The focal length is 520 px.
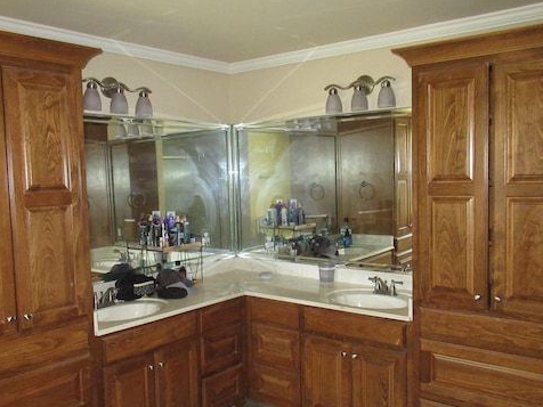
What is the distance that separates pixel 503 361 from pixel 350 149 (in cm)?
160

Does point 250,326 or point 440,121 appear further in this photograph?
point 250,326

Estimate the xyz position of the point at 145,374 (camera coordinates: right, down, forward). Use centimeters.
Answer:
(-69, 94, 280)

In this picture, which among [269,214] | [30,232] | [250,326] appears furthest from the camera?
[269,214]

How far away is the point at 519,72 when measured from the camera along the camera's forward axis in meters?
2.40

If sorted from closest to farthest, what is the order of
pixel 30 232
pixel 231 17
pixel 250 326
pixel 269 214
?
1. pixel 30 232
2. pixel 231 17
3. pixel 250 326
4. pixel 269 214

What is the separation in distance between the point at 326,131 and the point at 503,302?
1635 mm

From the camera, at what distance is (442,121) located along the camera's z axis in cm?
260

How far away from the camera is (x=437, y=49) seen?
2581 millimetres

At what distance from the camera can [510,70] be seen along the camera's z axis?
2.43 meters

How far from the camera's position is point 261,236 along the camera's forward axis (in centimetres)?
404

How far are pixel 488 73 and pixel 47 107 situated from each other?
204cm

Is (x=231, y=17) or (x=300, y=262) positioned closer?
(x=231, y=17)

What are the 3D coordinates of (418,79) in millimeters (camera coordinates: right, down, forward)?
(734, -623, 2664)

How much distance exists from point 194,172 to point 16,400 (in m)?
2.02

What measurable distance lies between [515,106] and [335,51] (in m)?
1.38

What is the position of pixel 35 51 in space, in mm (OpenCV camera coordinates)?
(-1043, -671, 2287)

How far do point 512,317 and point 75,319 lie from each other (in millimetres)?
2083

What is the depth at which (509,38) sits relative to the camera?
2405 millimetres

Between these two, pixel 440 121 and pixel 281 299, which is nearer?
pixel 440 121

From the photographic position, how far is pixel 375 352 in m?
2.89

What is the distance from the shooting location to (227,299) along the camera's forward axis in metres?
3.26

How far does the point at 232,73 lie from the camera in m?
4.04
